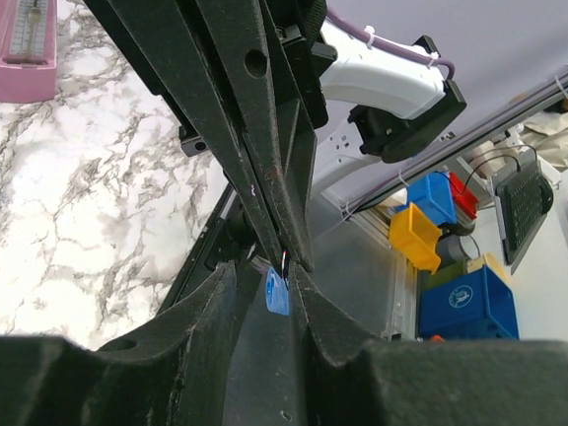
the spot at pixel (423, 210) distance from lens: 114.5 cm
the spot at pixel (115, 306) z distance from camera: 54.6 cm
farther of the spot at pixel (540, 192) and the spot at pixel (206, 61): the spot at pixel (540, 192)
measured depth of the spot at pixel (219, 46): 13.8 cm
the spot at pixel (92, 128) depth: 64.7 cm
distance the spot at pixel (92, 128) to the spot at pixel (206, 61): 59.0 cm
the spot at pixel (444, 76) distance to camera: 72.5 cm
